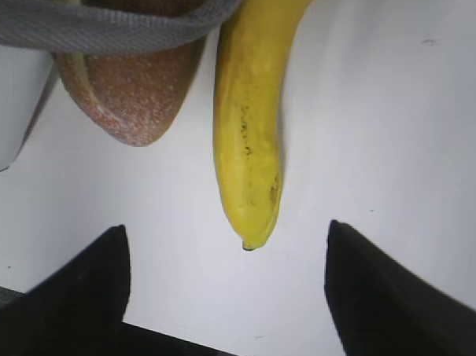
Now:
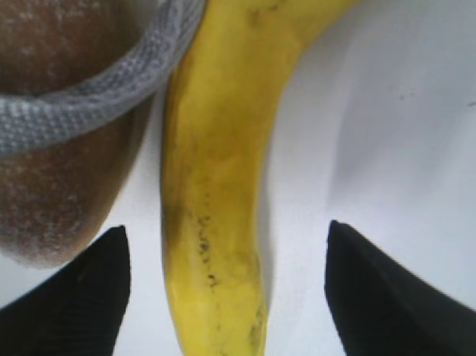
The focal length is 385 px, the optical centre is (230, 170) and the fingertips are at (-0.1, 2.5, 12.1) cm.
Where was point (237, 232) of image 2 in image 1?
[265, 119]
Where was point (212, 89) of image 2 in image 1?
[254, 21]
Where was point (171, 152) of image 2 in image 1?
[226, 63]
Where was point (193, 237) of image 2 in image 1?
[237, 120]
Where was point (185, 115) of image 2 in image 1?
[236, 38]
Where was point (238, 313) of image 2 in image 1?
[263, 175]
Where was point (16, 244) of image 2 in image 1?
[137, 115]
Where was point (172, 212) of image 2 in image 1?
[224, 103]
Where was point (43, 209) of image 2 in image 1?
[156, 92]
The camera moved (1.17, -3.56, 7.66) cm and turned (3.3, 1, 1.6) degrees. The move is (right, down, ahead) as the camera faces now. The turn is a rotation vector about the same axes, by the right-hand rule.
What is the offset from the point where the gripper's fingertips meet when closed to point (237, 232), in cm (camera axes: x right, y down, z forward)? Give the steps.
In image 1: (265, 119)
Lens distortion: small
With the camera's turn undone = (265, 119) rotated by (-3.3, -1, -1.6) degrees = (257, 141)
Shift in y = 141 - 232 = -91 px
Pixels from centre = 141 - 170 = -29 px
Depth = (focal length * move down - pixels from centre * move ahead) / shift = (385 * (-3.56) - (-29) * 7.66) / (-91) = (-1370.6 - (-222.14)) / (-91) = -1148.46 / (-91) = 12.6 cm
Right of the camera = (x - centre x) * depth / focal length = (237 - 230) * 12.6 / 385 = 0.2 cm
Down from the camera = (y - centre y) * depth / focal length = (232 - 170) * 12.6 / 385 = 2.0 cm
From the fingertips = (right, down, depth) - fingertips = (0.2, 2.0, 12.6) - (-0.1, 2.5, 12.1) = (0.3, -0.5, 0.5) cm
If I closed now, would that point be between the fingertips? maybe
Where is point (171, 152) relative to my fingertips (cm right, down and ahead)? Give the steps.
In image 1: (226, 63)
Lens distortion: small
With the camera's turn undone = (226, 63) rotated by (-3.3, -1, -1.6) degrees = (217, 87)
Shift in y = 87 - 152 = -65 px
Pixels from centre = 87 - 170 = -83 px
Depth = (focal length * move down - pixels from centre * move ahead) / shift = (385 * (-3.56) - (-83) * 7.66) / (-65) = (-1370.6 - (-635.78)) / (-65) = -734.82 / (-65) = 11.3 cm
Right of the camera = (x - centre x) * depth / focal length = (171 - 230) * 11.3 / 385 = -1.7 cm
Down from the camera = (y - centre y) * depth / focal length = (152 - 170) * 11.3 / 385 = -0.5 cm
From the fingertips = (right, down, depth) - fingertips = (-1.7, -0.5, 11.3) - (-0.1, 2.5, 12.1) = (-1.6, -3.0, -0.8) cm
If I closed now, would that point be between the fingertips? no
